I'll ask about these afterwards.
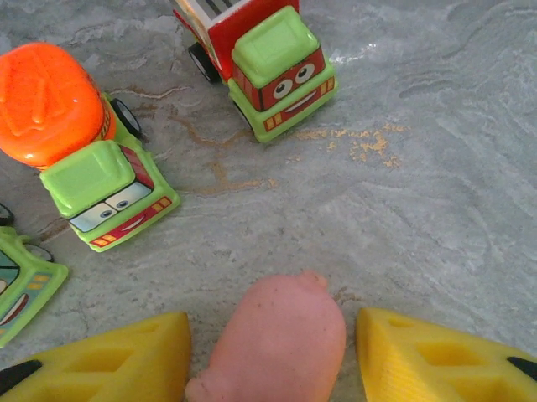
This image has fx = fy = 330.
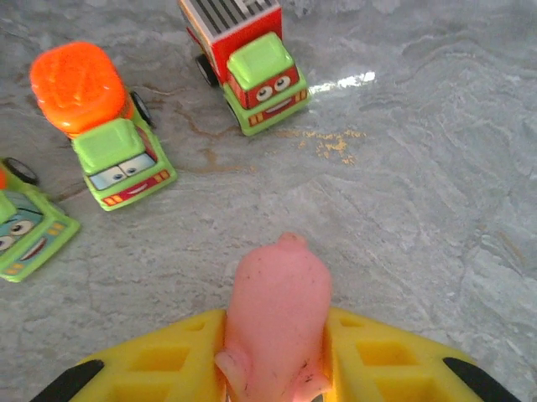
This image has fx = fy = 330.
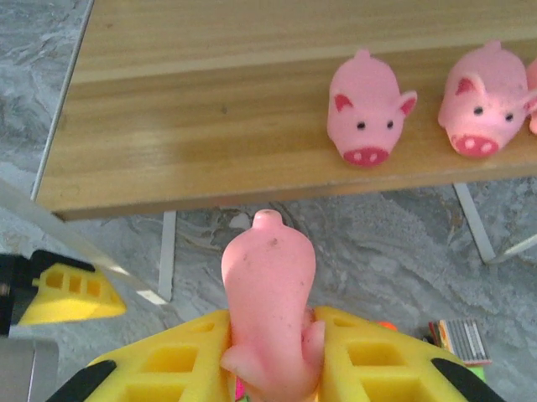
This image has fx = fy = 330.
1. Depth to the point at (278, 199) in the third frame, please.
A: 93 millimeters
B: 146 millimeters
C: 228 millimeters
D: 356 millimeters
B
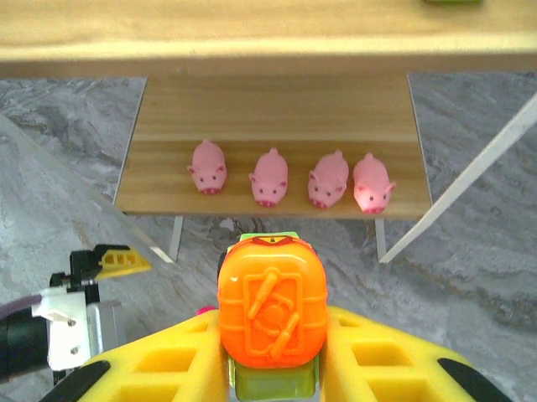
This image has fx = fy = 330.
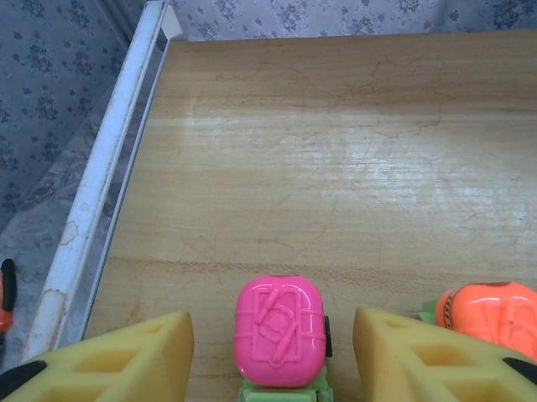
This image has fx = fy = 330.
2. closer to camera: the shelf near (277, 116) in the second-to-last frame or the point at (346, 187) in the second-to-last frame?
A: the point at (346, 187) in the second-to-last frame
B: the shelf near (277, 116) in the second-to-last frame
A
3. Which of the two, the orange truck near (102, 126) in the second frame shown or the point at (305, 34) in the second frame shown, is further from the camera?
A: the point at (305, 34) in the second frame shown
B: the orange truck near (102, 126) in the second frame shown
A
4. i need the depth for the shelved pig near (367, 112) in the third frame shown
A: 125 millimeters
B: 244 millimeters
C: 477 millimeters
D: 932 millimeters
A
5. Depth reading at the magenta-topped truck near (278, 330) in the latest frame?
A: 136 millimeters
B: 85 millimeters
B
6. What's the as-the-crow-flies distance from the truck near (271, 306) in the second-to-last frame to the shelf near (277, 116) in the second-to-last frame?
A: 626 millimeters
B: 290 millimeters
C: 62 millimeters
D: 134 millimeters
B
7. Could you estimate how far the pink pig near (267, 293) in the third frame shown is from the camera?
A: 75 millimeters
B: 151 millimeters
A
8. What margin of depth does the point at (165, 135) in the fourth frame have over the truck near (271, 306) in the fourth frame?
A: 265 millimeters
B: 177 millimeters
A
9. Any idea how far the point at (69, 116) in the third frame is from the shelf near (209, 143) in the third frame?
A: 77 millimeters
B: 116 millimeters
A
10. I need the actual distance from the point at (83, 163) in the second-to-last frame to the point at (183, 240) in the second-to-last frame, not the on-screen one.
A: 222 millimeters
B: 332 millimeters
A
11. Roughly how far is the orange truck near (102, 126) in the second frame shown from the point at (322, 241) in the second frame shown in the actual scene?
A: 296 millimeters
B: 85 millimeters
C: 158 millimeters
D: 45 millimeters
B
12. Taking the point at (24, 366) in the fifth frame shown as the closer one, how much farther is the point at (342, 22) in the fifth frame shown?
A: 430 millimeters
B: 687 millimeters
A
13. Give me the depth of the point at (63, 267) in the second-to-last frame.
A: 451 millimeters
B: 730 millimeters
A
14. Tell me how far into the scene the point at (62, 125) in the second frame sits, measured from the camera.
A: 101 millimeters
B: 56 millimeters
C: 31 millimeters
A
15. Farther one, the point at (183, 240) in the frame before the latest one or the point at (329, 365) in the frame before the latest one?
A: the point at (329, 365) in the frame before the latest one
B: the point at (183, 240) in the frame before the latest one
B
